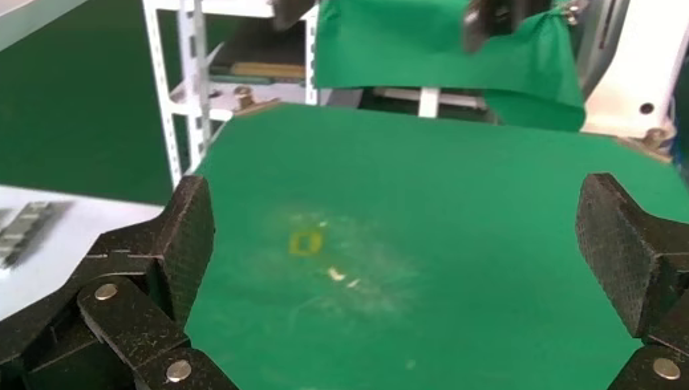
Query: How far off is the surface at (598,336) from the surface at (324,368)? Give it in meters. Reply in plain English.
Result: The segment joining the surface at (324,368) and the surface at (598,336) has a length of 0.242 meters.
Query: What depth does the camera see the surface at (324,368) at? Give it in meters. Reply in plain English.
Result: The surface at (324,368) has a depth from the camera of 0.477 meters.
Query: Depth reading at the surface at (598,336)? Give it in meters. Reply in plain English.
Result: Along the camera's viewing axis, the surface at (598,336) is 0.512 meters out.
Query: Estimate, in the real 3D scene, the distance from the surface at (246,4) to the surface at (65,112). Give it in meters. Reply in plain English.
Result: A straight line from the surface at (246,4) to the surface at (65,112) would be 1.173 meters long.
